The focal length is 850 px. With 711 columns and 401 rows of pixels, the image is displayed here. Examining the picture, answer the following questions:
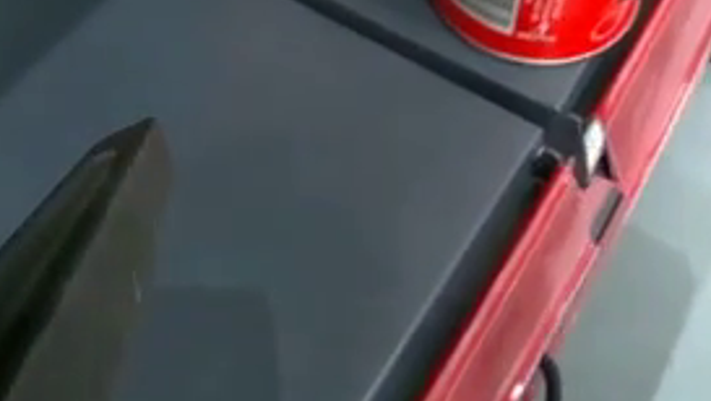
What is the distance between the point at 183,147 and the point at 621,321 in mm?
997

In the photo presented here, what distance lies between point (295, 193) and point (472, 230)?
4.9 cm

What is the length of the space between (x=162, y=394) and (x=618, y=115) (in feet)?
0.50

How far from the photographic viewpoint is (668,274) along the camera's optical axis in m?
1.17

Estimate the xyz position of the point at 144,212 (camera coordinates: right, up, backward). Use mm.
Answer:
(-29, -2, -121)

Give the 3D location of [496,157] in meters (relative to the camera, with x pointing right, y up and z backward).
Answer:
(0.040, 0.012, -0.241)

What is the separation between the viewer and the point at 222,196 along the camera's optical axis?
23.7cm

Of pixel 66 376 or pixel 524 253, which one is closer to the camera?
pixel 66 376

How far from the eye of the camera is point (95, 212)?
108mm

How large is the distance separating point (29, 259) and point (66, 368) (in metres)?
0.01

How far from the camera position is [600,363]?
3.640ft

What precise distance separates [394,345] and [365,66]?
8.8 centimetres

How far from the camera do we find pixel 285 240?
0.755 feet

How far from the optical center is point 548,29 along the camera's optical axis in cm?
24.6

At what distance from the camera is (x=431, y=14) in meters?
0.27

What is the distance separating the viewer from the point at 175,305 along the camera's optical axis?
22.2 cm

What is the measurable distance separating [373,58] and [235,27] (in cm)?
4.3

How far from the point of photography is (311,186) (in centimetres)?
23.8

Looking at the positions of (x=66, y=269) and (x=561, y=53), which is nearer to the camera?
(x=66, y=269)

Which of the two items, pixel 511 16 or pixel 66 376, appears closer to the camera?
pixel 66 376

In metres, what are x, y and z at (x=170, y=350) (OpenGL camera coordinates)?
(-0.045, -0.037, -0.216)
